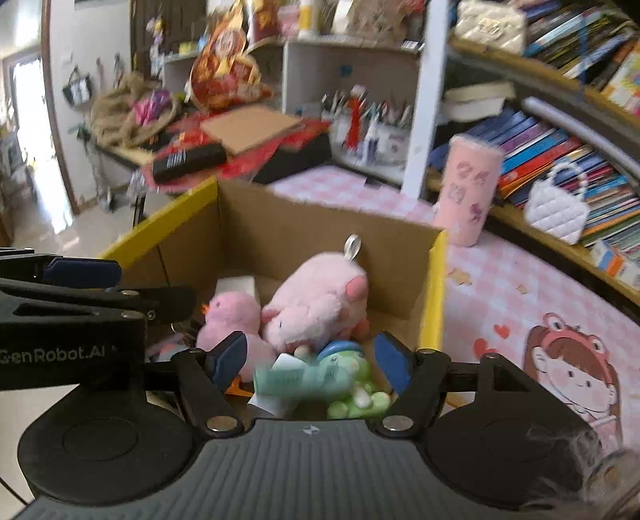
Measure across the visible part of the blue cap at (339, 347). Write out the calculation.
Real size ≈ 3.3 cm
Opposite edges: (319, 352), (358, 344)
Size in pixels = sqrt((358 - 319)^2 + (352 - 344)^2) = 40 px
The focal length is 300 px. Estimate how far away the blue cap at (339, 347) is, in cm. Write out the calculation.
Distance = focal length * real size / size in pixels = 300 * 3.3 / 40 = 24.8 cm
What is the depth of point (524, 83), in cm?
38.7
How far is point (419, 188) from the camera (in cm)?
55.4
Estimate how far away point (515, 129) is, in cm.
43.5
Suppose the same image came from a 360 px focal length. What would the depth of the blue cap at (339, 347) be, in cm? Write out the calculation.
Distance = focal length * real size / size in pixels = 360 * 3.3 / 40 = 29.7 cm
